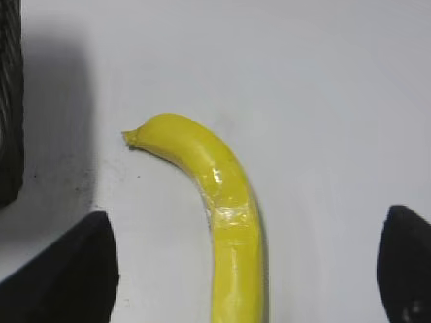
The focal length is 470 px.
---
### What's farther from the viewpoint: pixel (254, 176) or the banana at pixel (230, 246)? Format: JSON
{"answer": "pixel (254, 176)"}

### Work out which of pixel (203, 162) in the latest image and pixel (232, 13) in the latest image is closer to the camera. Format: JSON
{"answer": "pixel (203, 162) in the latest image"}

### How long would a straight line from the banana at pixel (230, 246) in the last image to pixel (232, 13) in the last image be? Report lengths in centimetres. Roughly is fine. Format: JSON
{"answer_cm": 22}

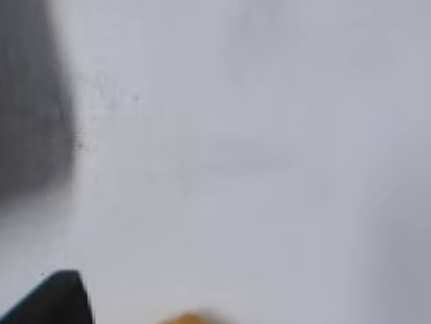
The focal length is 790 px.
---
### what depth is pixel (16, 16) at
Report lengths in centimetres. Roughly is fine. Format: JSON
{"answer_cm": 39}

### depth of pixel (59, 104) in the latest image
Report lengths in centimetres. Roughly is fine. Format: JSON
{"answer_cm": 39}

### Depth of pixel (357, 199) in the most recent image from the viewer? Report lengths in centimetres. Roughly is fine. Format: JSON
{"answer_cm": 38}

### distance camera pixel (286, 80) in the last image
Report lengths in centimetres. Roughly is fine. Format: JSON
{"answer_cm": 38}

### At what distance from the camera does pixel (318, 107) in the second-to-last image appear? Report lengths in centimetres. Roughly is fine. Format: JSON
{"answer_cm": 37}

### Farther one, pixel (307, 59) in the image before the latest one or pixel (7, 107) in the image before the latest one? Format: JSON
{"answer": "pixel (307, 59) in the image before the latest one"}

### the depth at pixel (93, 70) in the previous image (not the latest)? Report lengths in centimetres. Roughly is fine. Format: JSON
{"answer_cm": 39}

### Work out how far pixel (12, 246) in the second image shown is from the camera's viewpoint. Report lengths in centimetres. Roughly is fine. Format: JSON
{"answer_cm": 39}

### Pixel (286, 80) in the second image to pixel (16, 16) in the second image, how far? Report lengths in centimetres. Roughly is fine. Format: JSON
{"answer_cm": 13}

